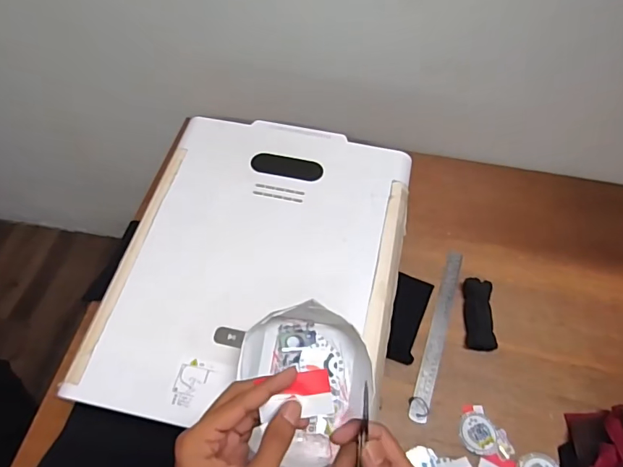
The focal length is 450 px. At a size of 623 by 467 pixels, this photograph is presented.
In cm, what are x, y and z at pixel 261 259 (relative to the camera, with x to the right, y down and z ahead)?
(-7.5, 4.0, 68.3)

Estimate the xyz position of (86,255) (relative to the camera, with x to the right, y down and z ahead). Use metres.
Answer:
(-0.919, 0.090, 1.856)

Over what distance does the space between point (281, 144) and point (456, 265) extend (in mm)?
400

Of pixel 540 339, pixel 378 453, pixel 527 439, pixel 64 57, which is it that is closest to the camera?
pixel 378 453

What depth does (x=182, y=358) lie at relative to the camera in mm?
602

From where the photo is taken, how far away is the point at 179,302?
25.25 inches

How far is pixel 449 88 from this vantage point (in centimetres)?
106.9

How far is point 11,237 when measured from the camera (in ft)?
6.004

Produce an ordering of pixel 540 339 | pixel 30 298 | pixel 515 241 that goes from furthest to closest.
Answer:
pixel 30 298 > pixel 515 241 > pixel 540 339

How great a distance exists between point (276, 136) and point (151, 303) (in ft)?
1.178

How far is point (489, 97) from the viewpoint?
1.013m

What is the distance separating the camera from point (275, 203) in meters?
0.731

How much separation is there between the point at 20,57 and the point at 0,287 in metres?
0.947

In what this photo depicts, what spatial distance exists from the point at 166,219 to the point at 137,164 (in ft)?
5.492

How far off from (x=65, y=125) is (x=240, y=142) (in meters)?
1.609

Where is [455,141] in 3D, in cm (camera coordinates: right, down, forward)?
(35.0, -22.5, 110.7)

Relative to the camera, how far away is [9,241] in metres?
1.825

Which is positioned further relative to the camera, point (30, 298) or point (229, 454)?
point (30, 298)

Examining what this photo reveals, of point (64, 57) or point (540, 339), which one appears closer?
point (540, 339)

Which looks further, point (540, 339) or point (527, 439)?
point (540, 339)

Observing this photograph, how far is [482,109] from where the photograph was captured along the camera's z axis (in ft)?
3.395

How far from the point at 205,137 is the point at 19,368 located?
4.318 feet

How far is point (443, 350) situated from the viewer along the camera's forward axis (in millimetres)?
782
